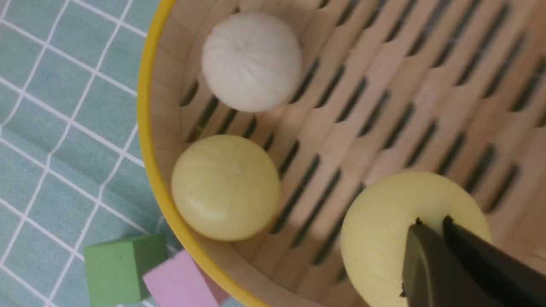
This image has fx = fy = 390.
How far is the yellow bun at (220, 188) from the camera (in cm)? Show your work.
True size: about 5.2 cm
Opposite edges: (171, 188), (280, 188)
Size in pixels = 280 - 171 = 109 px
Depth = focal length * true size / size in pixels = 390 * 5.2 / 109 = 18.6 cm
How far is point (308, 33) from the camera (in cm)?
21.9
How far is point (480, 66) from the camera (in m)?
0.200
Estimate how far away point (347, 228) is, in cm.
12.5
